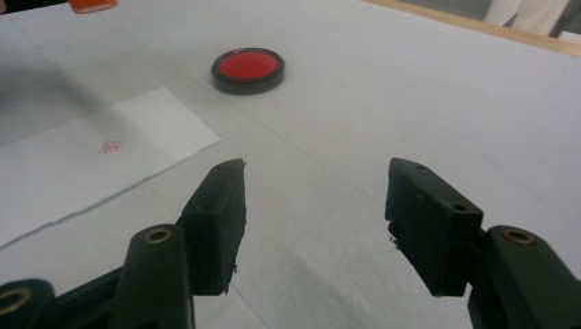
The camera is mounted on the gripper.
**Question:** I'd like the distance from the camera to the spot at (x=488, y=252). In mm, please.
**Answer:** 64 mm

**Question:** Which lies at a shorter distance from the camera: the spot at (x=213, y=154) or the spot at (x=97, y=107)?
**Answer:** the spot at (x=213, y=154)

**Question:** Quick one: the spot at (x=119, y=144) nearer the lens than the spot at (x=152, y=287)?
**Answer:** no

